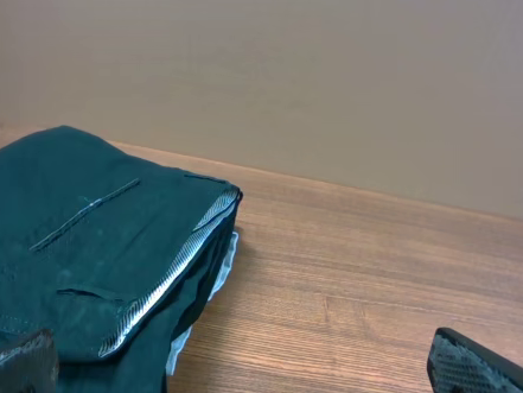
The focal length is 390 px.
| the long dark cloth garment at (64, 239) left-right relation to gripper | left |
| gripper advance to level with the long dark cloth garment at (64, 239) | 6.8 inches |
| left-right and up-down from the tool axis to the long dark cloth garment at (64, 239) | left 5.2 inches; down 2.7 inches |
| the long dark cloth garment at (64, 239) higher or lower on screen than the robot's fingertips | higher |
